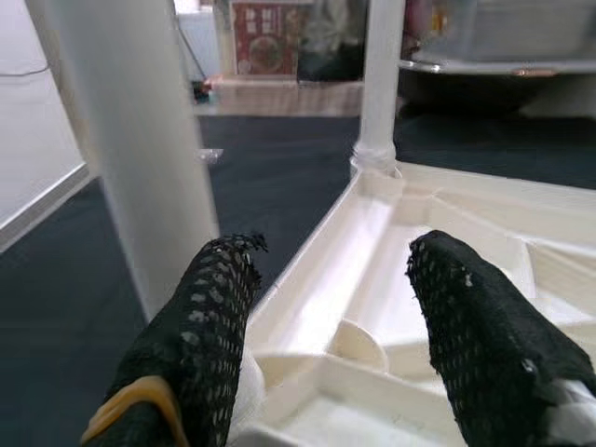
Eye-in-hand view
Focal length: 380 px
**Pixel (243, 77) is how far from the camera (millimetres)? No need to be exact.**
924 mm

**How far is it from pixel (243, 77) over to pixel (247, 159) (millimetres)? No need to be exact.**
487 mm

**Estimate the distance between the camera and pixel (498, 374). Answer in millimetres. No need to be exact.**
61 mm

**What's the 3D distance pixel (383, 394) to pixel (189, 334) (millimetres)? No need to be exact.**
150 mm

